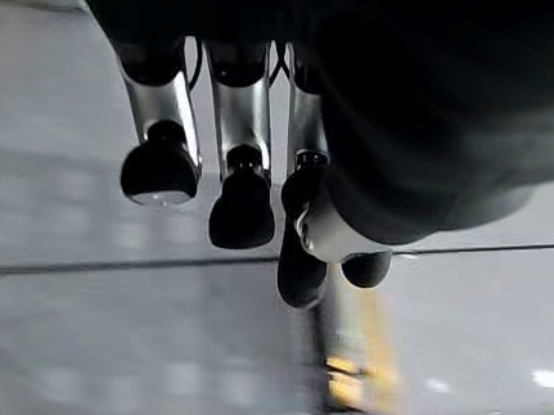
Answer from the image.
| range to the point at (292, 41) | 67 millimetres |
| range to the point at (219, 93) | 147 millimetres |
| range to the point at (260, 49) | 137 millimetres |
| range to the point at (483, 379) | 465 millimetres |
